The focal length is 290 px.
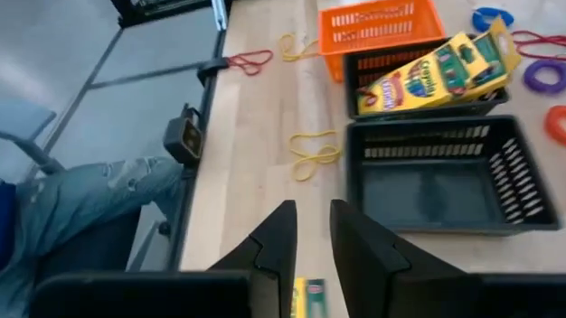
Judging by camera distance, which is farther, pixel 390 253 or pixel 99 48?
pixel 99 48

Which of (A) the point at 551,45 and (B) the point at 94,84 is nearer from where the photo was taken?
(A) the point at 551,45

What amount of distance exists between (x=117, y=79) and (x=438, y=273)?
8.317ft

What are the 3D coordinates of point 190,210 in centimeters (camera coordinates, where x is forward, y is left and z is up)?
(35.8, 11.4, -6.3)

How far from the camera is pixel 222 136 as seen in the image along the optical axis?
0.418 metres

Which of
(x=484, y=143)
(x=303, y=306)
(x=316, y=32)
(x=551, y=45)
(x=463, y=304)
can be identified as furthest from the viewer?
(x=316, y=32)

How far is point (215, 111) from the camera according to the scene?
0.453 metres

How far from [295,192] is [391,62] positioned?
206 mm

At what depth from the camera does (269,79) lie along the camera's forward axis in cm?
46.8

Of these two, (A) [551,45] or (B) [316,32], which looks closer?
(A) [551,45]

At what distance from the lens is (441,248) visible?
267 millimetres

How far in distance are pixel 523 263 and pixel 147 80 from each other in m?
2.264

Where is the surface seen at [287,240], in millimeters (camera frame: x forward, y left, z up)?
(72, -1, -20)

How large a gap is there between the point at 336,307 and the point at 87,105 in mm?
2375

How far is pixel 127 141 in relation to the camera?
5.682 ft

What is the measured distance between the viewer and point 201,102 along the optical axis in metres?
0.475

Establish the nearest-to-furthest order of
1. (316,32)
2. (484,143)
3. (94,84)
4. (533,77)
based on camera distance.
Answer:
(484,143)
(533,77)
(316,32)
(94,84)

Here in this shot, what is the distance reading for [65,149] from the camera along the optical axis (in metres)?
1.831

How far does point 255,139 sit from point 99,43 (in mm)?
2918

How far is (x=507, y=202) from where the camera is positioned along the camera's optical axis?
0.264 metres

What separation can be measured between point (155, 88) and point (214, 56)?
1.670m

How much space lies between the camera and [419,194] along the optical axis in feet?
0.987

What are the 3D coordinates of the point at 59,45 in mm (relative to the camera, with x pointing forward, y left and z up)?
(2758, 2131, 1080)
